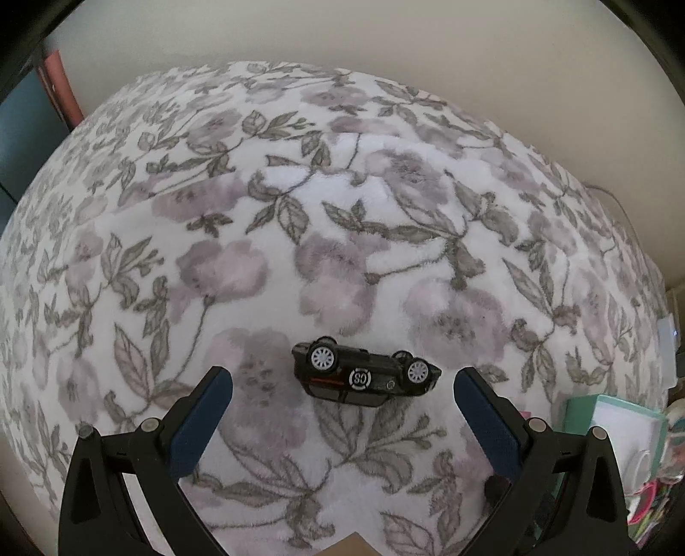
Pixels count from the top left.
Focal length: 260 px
How far from the point at (308, 492) is the point at (206, 468)? Measure in m. Reply in plain English. -> 0.062 meters
I wonder if the point at (455, 429) is further away from the camera than the point at (308, 181). -> No
For this photo, is the point at (418, 262) or the point at (269, 131) closer to the camera? Reply in plain English. -> The point at (418, 262) is closer.
